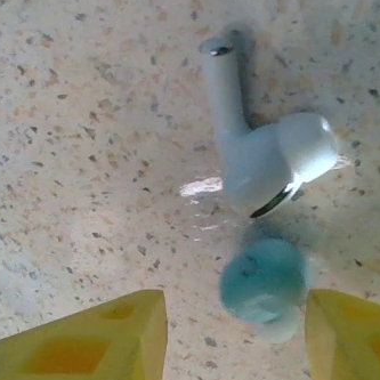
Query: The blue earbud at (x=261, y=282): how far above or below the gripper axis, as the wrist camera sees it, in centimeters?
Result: 0.6 up
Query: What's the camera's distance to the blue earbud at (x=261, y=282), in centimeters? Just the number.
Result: 9.3
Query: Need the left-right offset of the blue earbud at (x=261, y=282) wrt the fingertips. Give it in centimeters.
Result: 0.5 to the right
